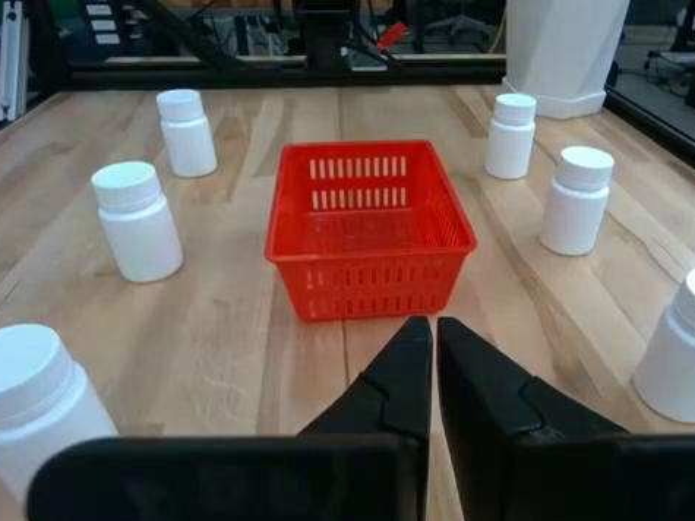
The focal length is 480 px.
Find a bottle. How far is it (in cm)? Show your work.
Pixel: (135, 217)
Edges: (116, 164), (158, 278)
Apparent span = √((158 - 116)² + (278 - 164)²) = 121 px
Actual span ≈ 7.5 cm
Depth = focal length × actual span / apparent span = 480 × 7.5 / 121 = 29.8 cm
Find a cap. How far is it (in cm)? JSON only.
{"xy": [126, 185], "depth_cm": 27.7}
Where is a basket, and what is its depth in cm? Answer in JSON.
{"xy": [369, 231], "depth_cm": 36.5}
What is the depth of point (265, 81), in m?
0.666
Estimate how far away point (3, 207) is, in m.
0.386
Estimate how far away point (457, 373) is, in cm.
8.5
